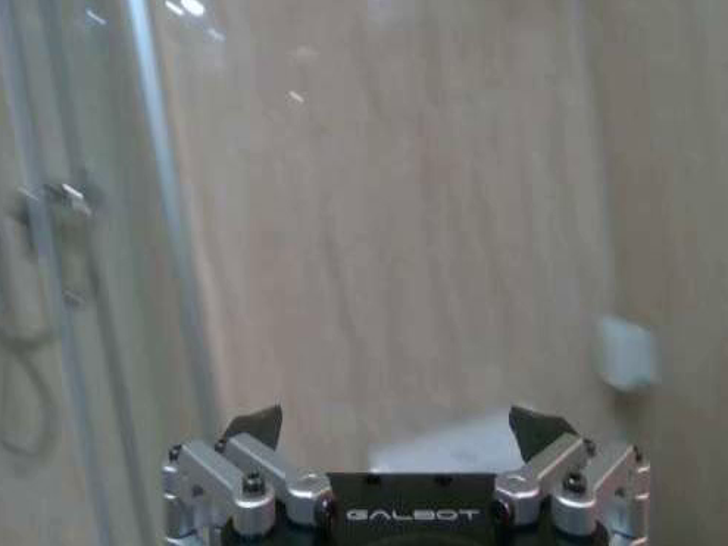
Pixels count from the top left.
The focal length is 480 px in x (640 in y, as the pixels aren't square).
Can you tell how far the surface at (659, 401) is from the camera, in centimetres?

107.4

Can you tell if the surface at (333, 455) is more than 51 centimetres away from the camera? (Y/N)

Y.

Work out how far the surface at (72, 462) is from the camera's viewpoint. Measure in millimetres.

1197

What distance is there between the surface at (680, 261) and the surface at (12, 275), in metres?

1.528

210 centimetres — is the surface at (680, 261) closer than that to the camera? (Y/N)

Y.

